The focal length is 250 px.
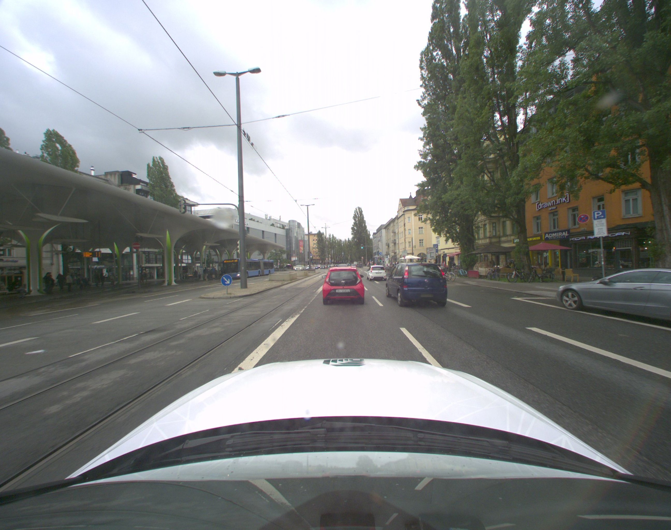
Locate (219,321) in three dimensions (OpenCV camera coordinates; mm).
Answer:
(-3367, 1587, 6987)

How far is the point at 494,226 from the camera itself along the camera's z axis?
3271 cm

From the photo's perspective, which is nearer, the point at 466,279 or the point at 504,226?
the point at 466,279

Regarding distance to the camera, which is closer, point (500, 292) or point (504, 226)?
point (500, 292)

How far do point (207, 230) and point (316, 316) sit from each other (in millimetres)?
30954

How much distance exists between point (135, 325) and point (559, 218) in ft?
104

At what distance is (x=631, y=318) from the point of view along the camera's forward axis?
6.71 m

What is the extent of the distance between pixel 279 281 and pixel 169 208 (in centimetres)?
1032

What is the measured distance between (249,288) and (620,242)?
25.4 metres

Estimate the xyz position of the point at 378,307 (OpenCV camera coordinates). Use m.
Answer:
(1.35, 1.52, 8.84)

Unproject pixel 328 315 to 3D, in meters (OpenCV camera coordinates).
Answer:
(-0.34, 1.53, 7.48)

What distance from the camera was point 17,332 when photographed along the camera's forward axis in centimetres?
663

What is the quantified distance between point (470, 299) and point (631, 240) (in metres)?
15.3

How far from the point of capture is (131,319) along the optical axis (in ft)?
24.8

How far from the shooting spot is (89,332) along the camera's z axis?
6.08 m

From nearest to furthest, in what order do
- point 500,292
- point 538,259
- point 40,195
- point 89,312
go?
point 89,312, point 500,292, point 40,195, point 538,259

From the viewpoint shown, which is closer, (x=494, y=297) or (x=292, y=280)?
(x=494, y=297)

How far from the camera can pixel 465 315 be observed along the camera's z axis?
737 cm

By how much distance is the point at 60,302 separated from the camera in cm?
1537

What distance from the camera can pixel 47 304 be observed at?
14.6m

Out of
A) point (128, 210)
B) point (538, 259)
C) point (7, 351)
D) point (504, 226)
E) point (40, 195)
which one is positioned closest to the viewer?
point (7, 351)

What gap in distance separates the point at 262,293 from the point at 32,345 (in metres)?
9.19

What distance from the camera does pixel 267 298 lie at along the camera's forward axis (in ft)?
39.1
